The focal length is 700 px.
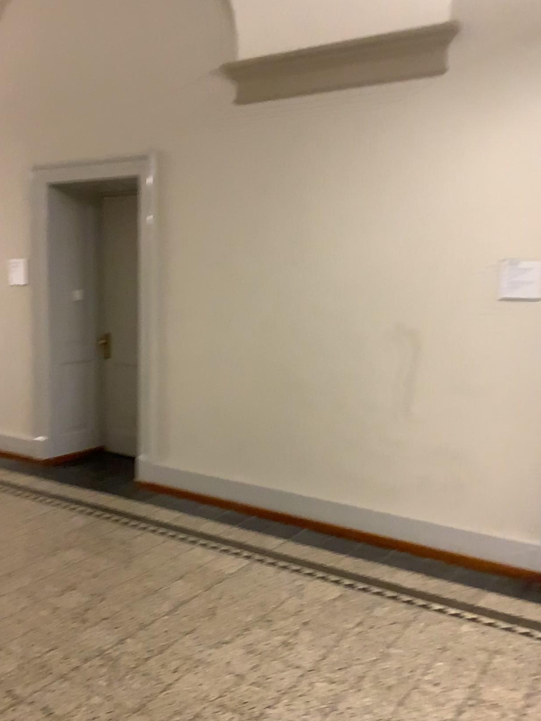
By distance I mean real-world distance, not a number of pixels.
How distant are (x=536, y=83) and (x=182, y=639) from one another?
3.26 metres

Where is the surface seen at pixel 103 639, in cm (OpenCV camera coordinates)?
(-73, 121, 305)

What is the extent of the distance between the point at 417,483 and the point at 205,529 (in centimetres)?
134

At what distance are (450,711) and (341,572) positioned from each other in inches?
48.0

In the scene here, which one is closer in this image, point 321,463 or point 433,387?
point 433,387

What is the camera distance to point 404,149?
162 inches

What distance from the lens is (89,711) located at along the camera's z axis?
2556mm

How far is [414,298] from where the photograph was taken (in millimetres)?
4154

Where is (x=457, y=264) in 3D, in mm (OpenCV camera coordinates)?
(1057, -540, 3998)

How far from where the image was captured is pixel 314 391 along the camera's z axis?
15.0ft

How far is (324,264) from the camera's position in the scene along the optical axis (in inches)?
175

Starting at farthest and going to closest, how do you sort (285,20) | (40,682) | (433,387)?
(285,20)
(433,387)
(40,682)

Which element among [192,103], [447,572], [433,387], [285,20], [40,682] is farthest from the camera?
[192,103]

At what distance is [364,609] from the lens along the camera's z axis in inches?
133

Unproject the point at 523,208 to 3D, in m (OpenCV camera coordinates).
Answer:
(1.35, -0.81, 3.77)

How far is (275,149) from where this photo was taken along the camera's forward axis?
4588 millimetres

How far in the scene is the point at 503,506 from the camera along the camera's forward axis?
157 inches

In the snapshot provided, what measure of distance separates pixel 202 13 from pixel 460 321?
2.80 m

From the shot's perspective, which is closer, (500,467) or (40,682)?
(40,682)

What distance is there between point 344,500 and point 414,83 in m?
2.56

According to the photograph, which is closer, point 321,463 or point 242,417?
point 321,463

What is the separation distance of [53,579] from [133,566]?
16.6 inches

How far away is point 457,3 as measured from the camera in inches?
151
